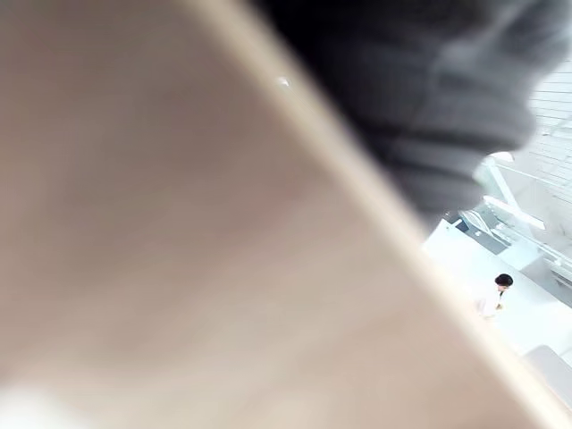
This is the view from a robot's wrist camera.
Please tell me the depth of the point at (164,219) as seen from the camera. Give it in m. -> 0.053m
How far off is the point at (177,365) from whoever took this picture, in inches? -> 1.6in
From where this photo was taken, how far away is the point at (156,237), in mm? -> 53mm
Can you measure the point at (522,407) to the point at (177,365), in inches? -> 3.1in
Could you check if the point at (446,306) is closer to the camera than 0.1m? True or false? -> true
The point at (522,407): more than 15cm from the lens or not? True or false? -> false
